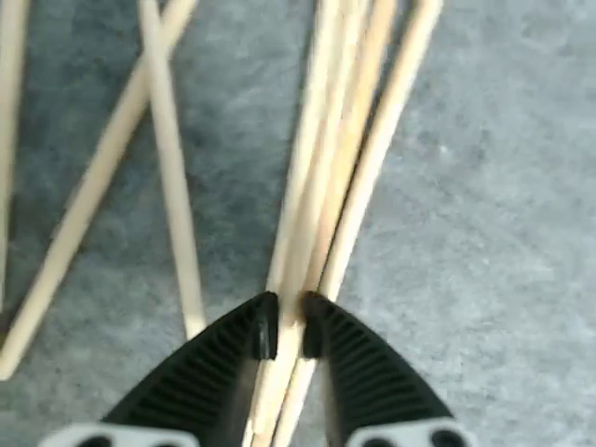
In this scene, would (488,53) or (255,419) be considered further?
(255,419)

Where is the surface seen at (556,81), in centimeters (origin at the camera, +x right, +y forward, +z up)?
(6.4, 10.9, 3.7)

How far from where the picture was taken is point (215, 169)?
0.372 ft

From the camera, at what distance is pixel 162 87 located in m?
0.107

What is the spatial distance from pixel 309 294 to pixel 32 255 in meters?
0.078

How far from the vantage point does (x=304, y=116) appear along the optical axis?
110 millimetres

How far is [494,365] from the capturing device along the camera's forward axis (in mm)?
124

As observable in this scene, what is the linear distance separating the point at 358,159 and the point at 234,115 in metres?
0.035

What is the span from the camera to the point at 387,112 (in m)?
0.108

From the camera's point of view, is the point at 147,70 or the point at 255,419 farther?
the point at 255,419

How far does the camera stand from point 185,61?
10.8cm

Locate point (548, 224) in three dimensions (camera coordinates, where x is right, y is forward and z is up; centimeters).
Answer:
(6.6, 11.6, 0.0)

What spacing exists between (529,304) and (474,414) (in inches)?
1.48

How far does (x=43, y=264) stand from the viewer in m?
0.116

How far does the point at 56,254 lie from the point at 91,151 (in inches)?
1.18

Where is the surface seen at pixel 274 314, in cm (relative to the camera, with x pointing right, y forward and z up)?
(-0.9, 11.0, -2.4)

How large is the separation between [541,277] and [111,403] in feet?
0.430

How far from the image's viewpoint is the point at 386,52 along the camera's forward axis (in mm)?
106

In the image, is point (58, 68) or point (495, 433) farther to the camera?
point (495, 433)

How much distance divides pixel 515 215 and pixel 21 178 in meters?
0.134

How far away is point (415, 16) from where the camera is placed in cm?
10.4
